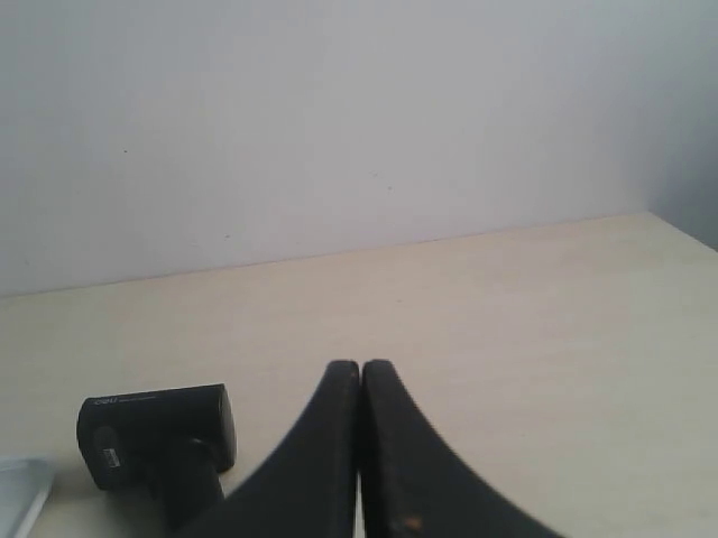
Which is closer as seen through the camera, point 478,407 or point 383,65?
point 478,407

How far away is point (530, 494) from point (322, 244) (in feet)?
1.318

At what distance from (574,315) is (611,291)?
59mm

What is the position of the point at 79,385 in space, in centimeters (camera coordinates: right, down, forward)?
(-25.1, 12.5, 50.3)

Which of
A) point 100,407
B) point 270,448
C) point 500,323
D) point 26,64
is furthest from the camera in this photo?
point 26,64

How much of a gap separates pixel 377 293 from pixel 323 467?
52.0 cm

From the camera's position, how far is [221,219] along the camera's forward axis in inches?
26.02

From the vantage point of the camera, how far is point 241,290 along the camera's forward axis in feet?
2.075

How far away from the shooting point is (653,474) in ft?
1.161

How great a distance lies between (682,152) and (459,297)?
0.345 m

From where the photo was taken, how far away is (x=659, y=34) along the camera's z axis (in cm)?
60.4

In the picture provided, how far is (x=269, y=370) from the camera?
49.1 centimetres

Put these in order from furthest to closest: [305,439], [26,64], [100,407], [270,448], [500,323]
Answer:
1. [26,64]
2. [500,323]
3. [270,448]
4. [100,407]
5. [305,439]

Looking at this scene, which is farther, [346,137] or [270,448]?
[346,137]

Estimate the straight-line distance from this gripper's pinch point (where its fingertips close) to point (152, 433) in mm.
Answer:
259

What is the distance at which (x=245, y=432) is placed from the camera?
16.76 inches

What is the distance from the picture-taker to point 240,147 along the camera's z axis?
2.048 ft

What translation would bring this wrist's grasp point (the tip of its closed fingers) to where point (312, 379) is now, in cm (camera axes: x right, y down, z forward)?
(-4.0, 8.0, 35.4)

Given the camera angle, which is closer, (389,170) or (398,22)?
(398,22)

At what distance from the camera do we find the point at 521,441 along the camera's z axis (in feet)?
1.279

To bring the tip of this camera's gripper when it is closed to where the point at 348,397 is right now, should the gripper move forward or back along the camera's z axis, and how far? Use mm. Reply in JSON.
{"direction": "back", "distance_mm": 23}

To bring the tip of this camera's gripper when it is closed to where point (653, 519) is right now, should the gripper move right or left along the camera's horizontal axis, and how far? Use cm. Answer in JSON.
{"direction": "right", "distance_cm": 17.2}

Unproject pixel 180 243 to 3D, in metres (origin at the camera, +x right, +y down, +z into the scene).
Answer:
(-0.215, -0.004, 0.670)

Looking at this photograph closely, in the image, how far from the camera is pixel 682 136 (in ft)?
2.166

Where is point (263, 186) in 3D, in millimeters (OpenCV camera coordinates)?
(-111, -70, 647)

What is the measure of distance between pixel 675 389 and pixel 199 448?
0.345 meters

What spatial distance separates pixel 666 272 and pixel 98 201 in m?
0.623
